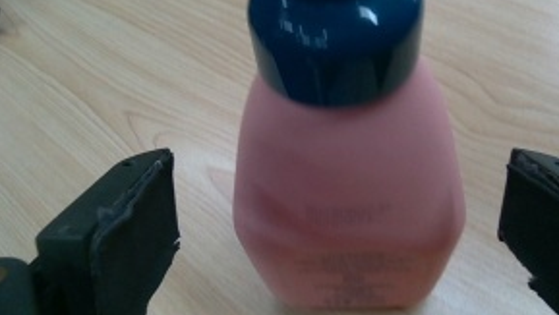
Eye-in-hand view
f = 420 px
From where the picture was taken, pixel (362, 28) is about seventy-seven millimetres away.
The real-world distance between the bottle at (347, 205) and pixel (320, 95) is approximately thirty-one millimetres.
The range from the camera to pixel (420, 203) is one hundred six millimetres.
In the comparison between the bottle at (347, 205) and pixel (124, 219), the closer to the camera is pixel (124, 219).
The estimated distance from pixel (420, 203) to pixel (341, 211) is twenty millimetres.
